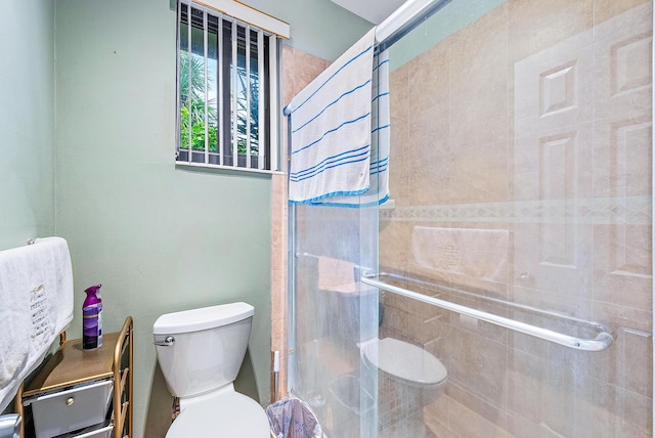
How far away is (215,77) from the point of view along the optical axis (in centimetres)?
144

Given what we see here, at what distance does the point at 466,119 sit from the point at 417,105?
0.22 m

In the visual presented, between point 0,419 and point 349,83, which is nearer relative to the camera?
point 0,419

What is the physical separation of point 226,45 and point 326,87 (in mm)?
692

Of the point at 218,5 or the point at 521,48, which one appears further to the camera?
the point at 218,5

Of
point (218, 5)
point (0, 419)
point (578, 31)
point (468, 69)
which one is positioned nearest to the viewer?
point (0, 419)

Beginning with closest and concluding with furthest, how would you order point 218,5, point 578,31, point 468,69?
point 578,31 < point 468,69 < point 218,5

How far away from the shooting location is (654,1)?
65cm

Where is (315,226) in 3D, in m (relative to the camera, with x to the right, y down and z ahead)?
(-0.06, 0.04, 1.41)

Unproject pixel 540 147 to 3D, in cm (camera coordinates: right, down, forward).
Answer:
(66, -22, 88)

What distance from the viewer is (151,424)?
1.27 meters

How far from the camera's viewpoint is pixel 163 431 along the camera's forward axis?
4.24ft

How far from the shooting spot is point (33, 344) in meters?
0.68

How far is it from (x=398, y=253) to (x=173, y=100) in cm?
123

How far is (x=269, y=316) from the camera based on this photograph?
61.4 inches

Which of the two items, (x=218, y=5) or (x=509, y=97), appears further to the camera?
(x=218, y=5)

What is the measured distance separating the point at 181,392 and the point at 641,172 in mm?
1691

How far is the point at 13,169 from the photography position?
30.5 inches

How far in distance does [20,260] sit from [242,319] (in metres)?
0.80

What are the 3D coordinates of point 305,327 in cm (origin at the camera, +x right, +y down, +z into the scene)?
(-12, 58, 150)

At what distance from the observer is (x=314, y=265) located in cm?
142

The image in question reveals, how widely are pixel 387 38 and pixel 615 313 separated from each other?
3.37 ft

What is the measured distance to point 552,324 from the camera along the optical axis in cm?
83
